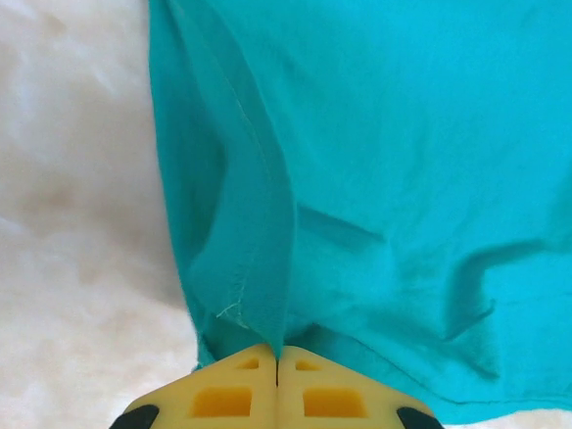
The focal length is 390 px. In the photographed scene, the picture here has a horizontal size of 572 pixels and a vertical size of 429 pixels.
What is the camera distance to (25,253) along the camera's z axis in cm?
15.9

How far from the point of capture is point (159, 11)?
19.1 centimetres

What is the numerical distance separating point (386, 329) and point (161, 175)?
0.461ft

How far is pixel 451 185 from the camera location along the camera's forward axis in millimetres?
234

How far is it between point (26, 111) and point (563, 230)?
1.017 ft

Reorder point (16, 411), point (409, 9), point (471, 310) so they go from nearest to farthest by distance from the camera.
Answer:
point (16, 411) → point (471, 310) → point (409, 9)

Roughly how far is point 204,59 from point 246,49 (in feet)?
0.079

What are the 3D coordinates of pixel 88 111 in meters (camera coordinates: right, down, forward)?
(-0.092, -0.048, 0.177)

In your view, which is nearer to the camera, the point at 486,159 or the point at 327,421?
the point at 327,421

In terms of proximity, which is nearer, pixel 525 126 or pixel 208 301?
pixel 208 301

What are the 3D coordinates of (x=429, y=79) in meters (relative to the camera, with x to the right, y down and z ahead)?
(0.088, -0.082, 0.239)

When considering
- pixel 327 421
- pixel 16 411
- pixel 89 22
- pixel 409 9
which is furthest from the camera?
pixel 409 9

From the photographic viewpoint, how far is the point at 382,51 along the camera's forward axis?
0.230 meters

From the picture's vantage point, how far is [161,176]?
7.20 inches

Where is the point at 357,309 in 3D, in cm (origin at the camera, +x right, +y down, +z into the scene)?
(3.8, 5.0, 20.1)

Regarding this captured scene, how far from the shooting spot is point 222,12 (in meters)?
0.202

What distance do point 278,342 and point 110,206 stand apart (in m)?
0.120

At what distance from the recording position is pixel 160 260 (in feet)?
0.580

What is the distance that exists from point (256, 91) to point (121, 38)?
0.070m

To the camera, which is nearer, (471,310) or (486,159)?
(471,310)

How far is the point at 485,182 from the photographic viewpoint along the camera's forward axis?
0.795ft

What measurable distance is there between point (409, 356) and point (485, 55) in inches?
7.78

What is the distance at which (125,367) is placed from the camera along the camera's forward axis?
16.5 cm
